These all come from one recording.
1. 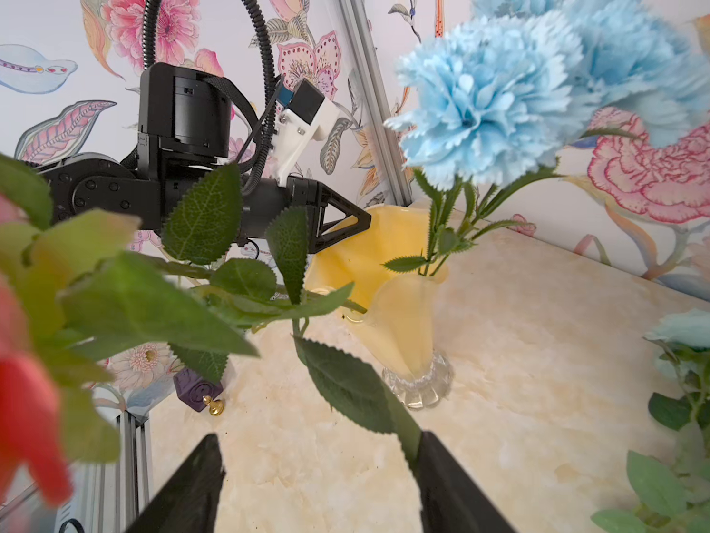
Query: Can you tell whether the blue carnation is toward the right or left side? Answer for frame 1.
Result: right
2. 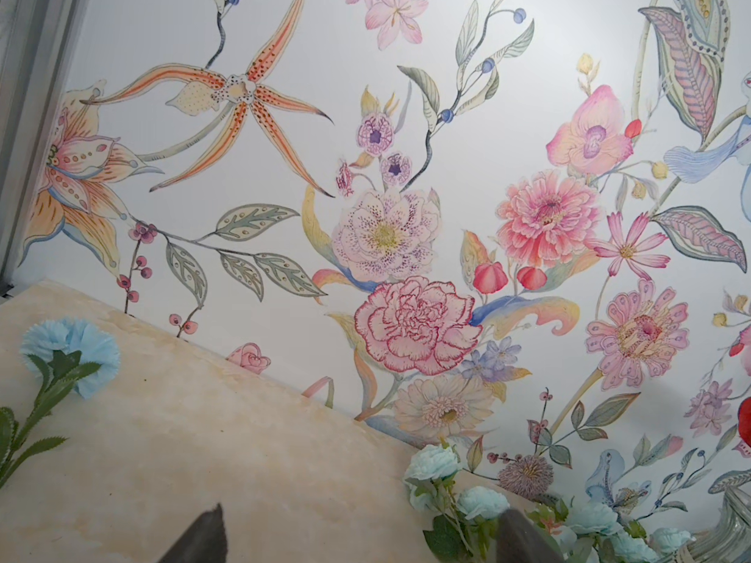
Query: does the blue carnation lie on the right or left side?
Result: left
